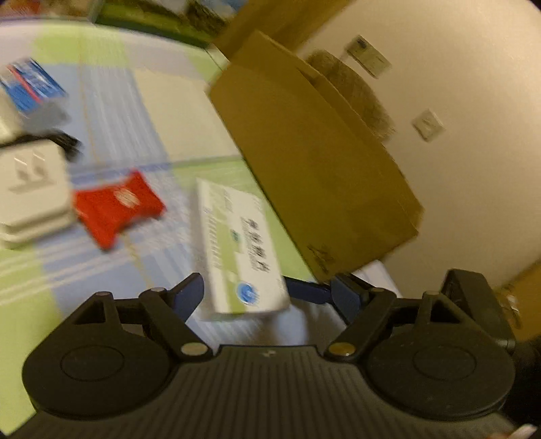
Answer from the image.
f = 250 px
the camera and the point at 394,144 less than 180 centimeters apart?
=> yes
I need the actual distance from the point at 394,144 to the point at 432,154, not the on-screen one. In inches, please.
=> 5.8 inches
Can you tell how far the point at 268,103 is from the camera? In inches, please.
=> 11.4 inches
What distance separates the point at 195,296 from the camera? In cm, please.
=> 12.8 centimeters
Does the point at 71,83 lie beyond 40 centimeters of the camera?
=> no
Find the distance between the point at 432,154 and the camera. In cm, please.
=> 73.9 centimeters
